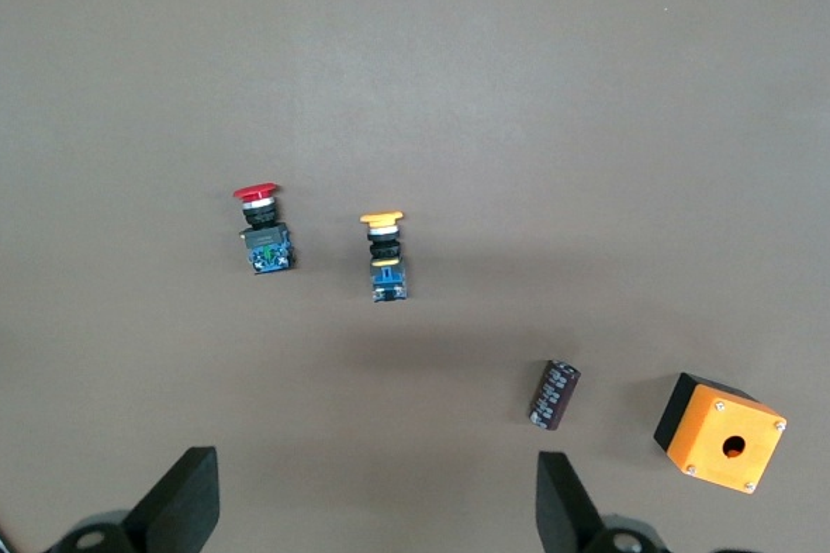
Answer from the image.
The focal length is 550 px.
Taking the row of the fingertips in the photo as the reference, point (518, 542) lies below it.
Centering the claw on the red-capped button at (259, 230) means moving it 0.129 m left and 0.055 m up.
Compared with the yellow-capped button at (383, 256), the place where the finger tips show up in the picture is lower.
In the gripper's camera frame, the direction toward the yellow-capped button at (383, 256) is up.
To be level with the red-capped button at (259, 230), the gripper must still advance 0.334 m.
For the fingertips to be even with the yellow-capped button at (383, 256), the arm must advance 0.333 m.
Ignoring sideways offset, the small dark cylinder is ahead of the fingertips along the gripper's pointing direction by 0.340 m.
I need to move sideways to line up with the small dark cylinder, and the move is 0.144 m right.
